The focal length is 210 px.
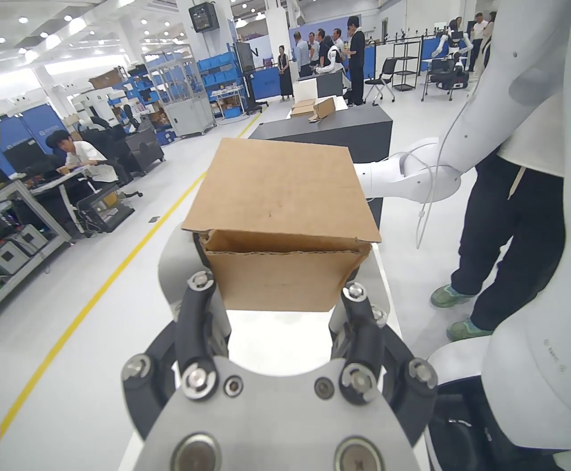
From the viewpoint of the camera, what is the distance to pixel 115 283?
1.864 metres

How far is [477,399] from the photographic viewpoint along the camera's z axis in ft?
2.121

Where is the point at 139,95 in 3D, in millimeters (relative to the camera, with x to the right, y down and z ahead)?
(-4429, -4569, 6481)

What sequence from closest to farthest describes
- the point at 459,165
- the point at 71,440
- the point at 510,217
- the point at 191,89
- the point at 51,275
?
the point at 459,165, the point at 510,217, the point at 71,440, the point at 51,275, the point at 191,89

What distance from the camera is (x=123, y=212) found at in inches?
110.80

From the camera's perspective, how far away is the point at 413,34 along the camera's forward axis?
16.953 ft

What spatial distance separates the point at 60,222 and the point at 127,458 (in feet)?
10.705

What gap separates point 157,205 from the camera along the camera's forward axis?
2902mm

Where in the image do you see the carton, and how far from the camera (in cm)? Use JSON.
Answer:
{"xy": [281, 200], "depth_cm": 9.7}

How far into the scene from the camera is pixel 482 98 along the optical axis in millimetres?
289

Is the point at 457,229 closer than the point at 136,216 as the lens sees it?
Yes

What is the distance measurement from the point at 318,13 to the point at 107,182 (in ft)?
24.610

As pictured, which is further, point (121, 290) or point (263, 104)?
point (263, 104)

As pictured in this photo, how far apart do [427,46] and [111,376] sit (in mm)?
8240

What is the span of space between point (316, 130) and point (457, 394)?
1.222 meters

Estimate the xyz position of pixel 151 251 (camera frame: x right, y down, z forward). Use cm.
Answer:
(-127.4, 12.6, 211.6)

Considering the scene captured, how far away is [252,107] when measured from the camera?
6.723m

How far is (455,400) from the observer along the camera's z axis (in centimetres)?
67.0
